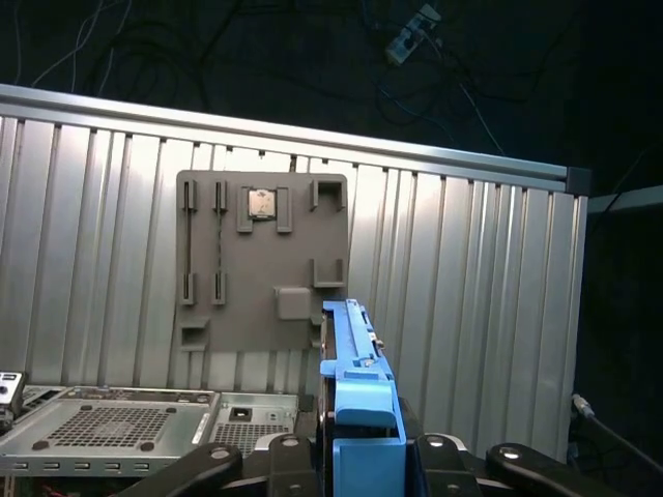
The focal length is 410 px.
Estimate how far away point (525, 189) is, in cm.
55.6
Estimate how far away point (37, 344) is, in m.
0.469
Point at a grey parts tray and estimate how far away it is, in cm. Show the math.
Location: (263, 235)
Edge pixels: (261, 350), (262, 173)
Size in pixels = √((262 - 261)² + (350 - 173)²) = 177 px
Actual size ≈ 21.5 cm
Distance = focal length · actual size / size in pixels = 410 · 21.5 / 177 = 49.8 cm
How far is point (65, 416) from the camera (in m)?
0.383
